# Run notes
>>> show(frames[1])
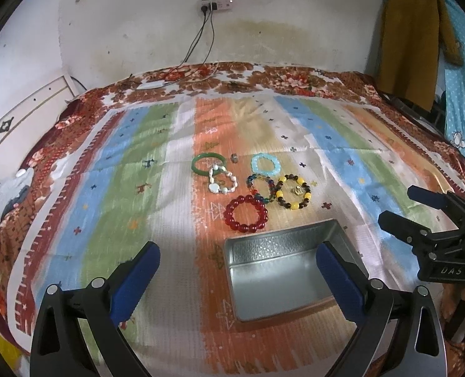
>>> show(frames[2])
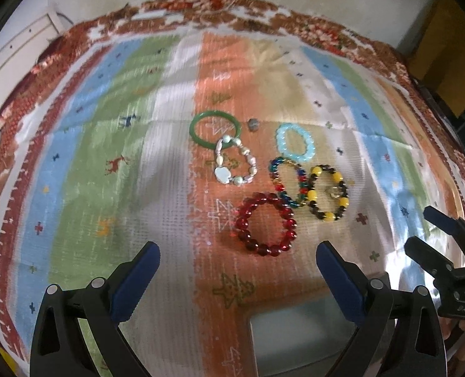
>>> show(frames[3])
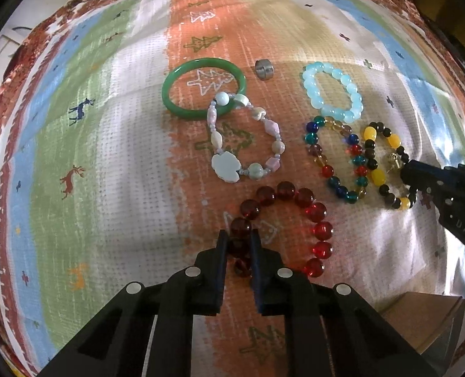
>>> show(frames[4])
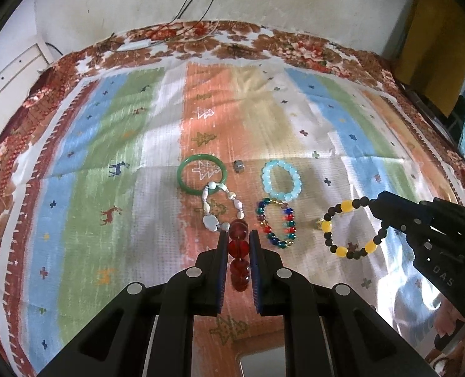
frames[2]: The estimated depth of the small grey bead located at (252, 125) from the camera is 27.2 cm.
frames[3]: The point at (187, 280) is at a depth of 7.2 cm.
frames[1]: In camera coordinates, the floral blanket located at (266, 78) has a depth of 86.0 cm.
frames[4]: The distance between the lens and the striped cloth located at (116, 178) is 25.6 cm.
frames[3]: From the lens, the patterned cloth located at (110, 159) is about 13.0 cm away.
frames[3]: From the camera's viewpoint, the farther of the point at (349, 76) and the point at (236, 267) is the point at (349, 76).
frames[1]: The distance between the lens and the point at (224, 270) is 23.6 cm.
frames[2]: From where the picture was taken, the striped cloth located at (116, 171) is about 21.2 cm away.
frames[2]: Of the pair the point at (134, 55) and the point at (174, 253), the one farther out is the point at (134, 55).
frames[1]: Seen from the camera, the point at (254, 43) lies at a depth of 85.7 cm.
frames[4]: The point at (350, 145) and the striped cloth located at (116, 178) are 44.5 cm apart.
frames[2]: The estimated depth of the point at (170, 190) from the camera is 21.2 cm.
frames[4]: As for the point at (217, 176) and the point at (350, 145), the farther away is the point at (350, 145).
